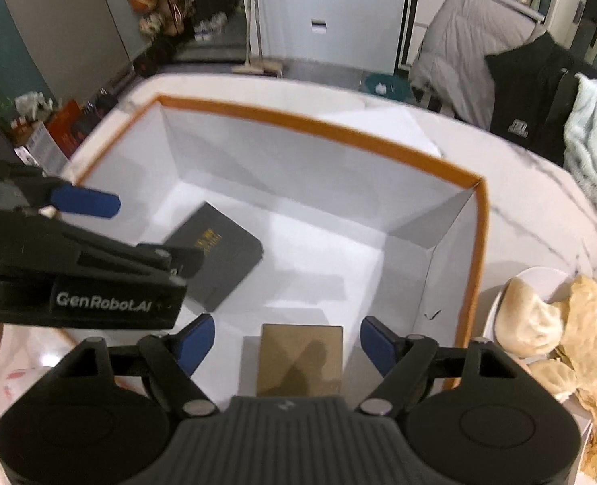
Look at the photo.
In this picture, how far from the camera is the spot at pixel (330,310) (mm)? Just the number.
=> 253
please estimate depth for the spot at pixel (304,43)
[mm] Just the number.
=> 1664
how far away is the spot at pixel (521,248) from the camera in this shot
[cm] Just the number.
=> 27.5
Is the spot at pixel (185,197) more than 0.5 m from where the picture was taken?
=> No
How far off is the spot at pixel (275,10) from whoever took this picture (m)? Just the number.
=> 1.487
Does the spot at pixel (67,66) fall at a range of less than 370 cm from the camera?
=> Yes
